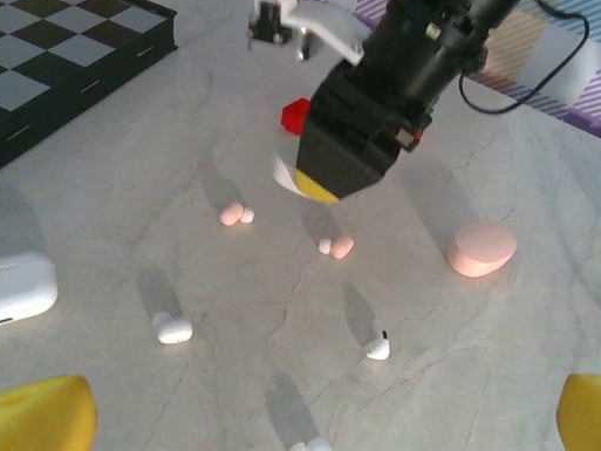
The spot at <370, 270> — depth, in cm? 36.0 cm
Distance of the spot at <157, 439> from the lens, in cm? 25.7 cm
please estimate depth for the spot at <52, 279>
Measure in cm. 29.6 cm
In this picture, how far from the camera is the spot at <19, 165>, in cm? 37.2 cm
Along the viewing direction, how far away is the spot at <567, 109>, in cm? 63.3 cm
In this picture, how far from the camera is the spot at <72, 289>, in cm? 30.9 cm
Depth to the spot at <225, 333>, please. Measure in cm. 30.6 cm
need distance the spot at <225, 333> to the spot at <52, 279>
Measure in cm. 11.4 cm
